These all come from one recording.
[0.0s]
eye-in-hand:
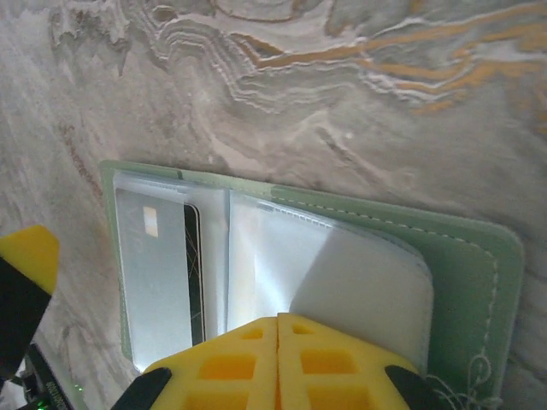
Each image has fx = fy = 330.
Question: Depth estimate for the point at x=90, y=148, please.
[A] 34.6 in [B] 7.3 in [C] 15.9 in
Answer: B

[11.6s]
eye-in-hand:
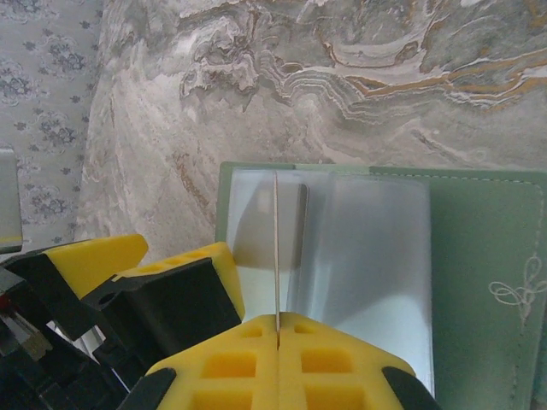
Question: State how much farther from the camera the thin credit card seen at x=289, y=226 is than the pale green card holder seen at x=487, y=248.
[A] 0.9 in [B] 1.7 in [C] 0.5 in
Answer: B

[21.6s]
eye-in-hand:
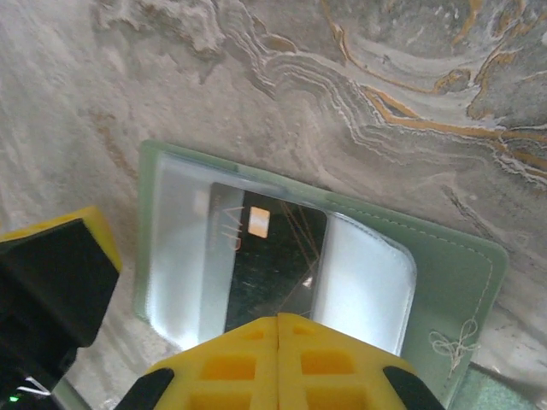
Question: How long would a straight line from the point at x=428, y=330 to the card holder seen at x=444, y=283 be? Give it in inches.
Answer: 0.7 in

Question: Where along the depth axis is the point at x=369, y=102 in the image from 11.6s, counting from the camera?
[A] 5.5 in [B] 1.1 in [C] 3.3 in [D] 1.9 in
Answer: A

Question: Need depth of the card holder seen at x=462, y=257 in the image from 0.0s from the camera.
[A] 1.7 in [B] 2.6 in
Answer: B

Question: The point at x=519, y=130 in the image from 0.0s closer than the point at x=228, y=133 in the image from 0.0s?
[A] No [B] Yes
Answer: B

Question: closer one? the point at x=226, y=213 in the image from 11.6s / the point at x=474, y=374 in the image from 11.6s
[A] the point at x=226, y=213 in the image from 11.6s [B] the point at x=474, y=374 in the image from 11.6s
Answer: B

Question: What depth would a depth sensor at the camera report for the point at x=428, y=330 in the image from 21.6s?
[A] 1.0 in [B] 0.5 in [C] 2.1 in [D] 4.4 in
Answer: D

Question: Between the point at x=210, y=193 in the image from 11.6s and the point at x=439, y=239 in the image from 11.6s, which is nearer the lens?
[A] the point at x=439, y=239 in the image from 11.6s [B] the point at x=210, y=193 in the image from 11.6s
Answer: A

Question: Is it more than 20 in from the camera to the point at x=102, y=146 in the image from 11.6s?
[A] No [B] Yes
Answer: A

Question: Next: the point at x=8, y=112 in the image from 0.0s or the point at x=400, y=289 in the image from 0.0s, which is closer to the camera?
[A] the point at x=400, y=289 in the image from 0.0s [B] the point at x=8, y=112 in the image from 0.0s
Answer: A

